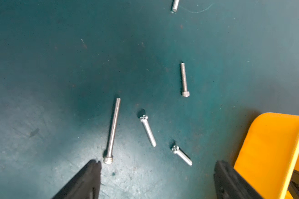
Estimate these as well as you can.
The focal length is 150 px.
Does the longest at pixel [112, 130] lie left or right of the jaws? Left
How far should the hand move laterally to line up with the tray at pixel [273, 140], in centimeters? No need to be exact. Right 14 cm
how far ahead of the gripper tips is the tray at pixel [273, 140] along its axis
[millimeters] 70 mm
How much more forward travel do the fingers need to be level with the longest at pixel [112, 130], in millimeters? 42 mm
